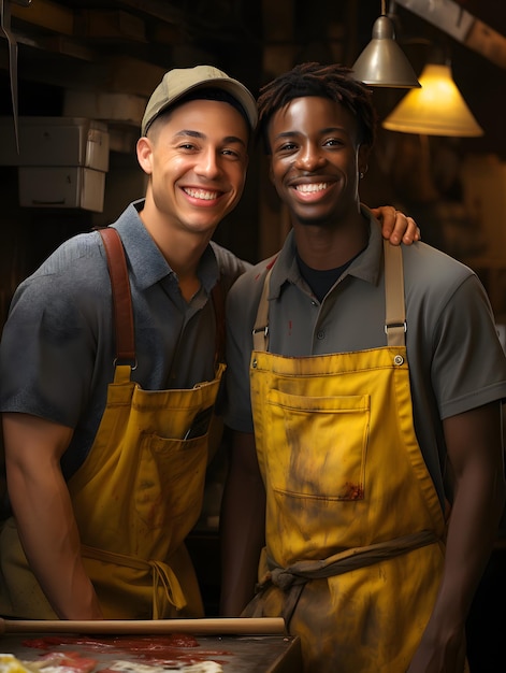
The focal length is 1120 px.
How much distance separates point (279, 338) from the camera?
10.2 ft

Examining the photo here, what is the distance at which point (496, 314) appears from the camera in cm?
518

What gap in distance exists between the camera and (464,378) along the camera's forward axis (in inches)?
111

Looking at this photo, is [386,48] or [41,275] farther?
[386,48]

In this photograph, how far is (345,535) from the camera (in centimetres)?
288

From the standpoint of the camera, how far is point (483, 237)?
5227 millimetres

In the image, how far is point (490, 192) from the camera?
5.24 m

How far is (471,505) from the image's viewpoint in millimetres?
2818

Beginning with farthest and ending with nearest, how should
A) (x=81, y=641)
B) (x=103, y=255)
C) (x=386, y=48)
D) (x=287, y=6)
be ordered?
(x=287, y=6)
(x=386, y=48)
(x=103, y=255)
(x=81, y=641)

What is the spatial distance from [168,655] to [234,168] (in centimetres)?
133

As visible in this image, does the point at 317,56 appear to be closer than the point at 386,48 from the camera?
No

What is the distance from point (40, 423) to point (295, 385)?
676 mm

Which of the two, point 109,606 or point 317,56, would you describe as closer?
point 109,606

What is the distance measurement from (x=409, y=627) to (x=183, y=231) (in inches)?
47.9

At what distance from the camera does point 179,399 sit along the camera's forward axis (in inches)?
120

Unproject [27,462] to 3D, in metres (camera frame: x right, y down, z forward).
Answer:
(-0.57, 0.32, 2.81)

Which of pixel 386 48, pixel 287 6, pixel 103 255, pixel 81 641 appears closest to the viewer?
pixel 81 641

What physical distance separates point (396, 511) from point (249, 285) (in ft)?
2.64

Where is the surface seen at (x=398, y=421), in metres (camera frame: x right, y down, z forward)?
(0.37, 0.22, 2.87)

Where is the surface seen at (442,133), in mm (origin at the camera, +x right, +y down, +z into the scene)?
(852, -912, 5023)

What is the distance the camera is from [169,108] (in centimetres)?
304

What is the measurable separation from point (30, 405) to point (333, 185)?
3.19 feet

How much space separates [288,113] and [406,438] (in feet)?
3.00
